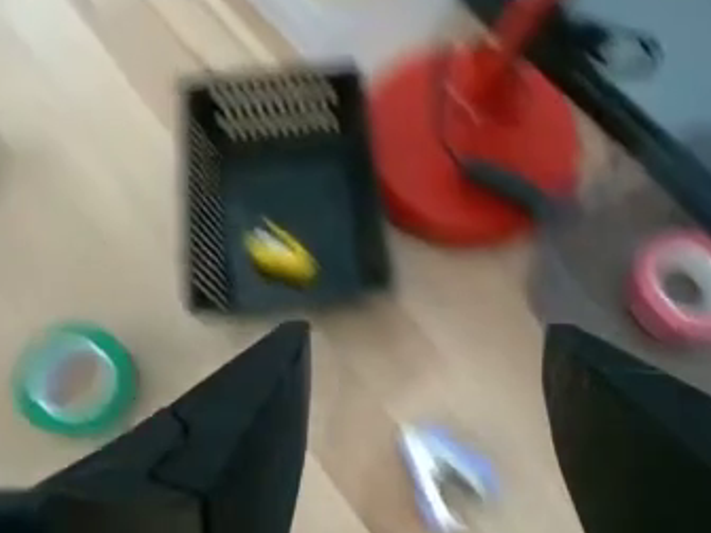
Question: what's the forward distance to the pink tape roll from the fingertips along the approach axis
A rough figure will do. Answer in a sentence.
Answer: The pink tape roll is 0.26 m ahead.

Question: Tell me which way, left or right, the TCP should go for the basket at <276, 140>. Tell me briefly.
Answer: Looks like left.

Question: For the pink tape roll, what's the left/right correction for the gripper? A rough figure will do. Answer in a sentence.
Answer: My estimate is 0.18 m right.

Question: What is the projected distance from the fingertips to the basket at <276, 140> along the approach direction? A rough figure will do. Tell me briefly.
Answer: 0.37 m or so.

